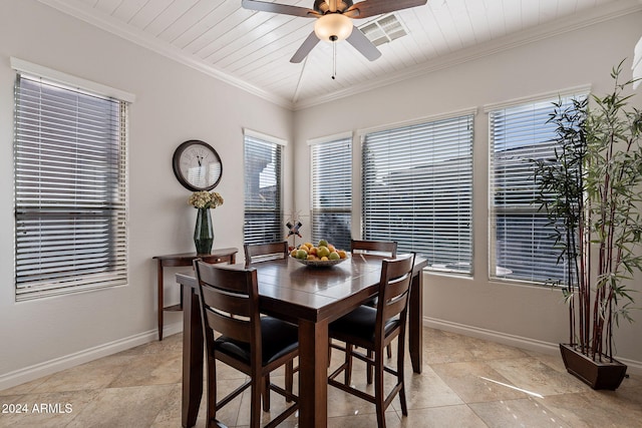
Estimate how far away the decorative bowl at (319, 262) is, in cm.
202.5
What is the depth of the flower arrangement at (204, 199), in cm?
309.2
